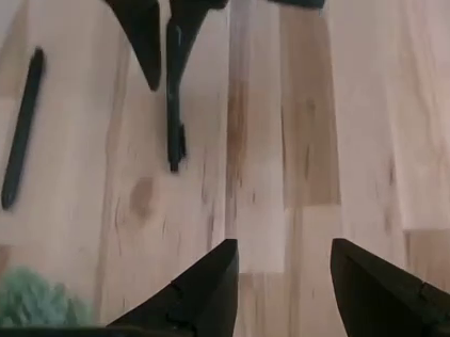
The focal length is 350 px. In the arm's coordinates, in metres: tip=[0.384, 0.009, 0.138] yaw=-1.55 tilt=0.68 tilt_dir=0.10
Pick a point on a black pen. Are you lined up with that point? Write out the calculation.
Black pen: at (35, 69)
Where the gripper would land, going straight down: (285, 283)
Error right in the picture ≈ -0.216 m
Error up in the picture ≈ 0.184 m
Picture right, in the arm's axes = (cos(yaw), sin(yaw)) = (cos(-1.55), sin(-1.55)) = (0.021, -1.000)
Picture up, in the arm's axes = (-sin(yaw), cos(yaw)) = (1.000, 0.021)
Move = error right × picture right + error up × picture up = -0.216 × (0.021, -1.000) + 0.184 × (1.000, 0.021) = (0.179, 0.220) m
Goal = tip + move = (0.384, 0.009) + (0.179, 0.220) = (0.563, 0.229) m
Length of the move = √(0.179² + 0.220²) = 0.284 m
Lined up (within 0.02 m)? 0.284 ≥ 0.02, so no
